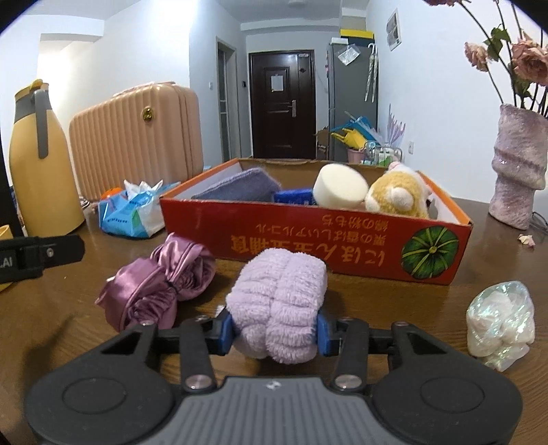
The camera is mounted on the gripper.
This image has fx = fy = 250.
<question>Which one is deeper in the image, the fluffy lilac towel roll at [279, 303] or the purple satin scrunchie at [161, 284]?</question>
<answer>The purple satin scrunchie.</answer>
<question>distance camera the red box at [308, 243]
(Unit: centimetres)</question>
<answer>Around 23.6 cm.</answer>
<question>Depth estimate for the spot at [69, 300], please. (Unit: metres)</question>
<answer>Around 0.211 m.</answer>
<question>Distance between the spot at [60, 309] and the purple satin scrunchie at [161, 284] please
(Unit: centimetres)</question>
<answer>Around 14.9 cm.</answer>
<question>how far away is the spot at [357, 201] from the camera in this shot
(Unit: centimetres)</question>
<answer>Around 26.1 cm.</answer>
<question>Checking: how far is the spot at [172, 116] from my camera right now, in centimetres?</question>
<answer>Around 39.1 cm.</answer>
